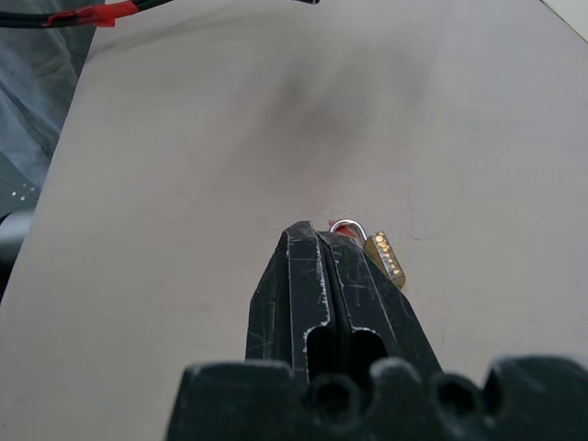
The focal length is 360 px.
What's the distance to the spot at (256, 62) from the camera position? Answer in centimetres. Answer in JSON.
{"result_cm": 28.8}

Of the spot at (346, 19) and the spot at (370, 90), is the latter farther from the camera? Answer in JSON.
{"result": false}

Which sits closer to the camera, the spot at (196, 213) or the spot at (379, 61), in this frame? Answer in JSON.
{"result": "spot at (196, 213)"}

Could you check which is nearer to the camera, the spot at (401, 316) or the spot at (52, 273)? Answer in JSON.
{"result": "spot at (401, 316)"}

